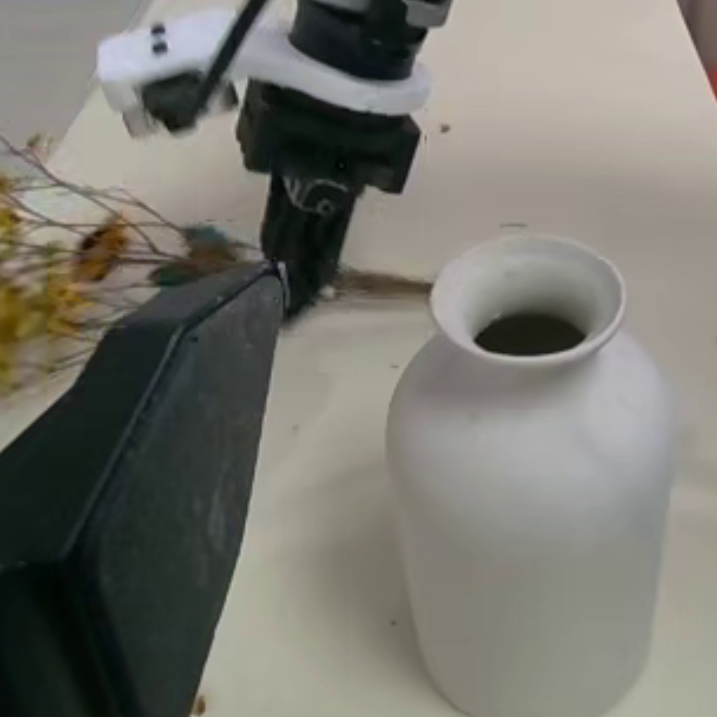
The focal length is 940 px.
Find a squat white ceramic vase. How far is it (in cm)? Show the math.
Location: (527, 515)
Edge pixels: (392, 484), (671, 484)
Span in the image = 671 − 392 = 279 px
True span ≈ 7.0 cm
Depth = focal length × true span ÷ span in the image = 940 × 7.0 ÷ 279 = 23.6 cm
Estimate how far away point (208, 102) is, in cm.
33.4
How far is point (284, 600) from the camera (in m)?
0.305
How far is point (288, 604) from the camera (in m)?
0.304
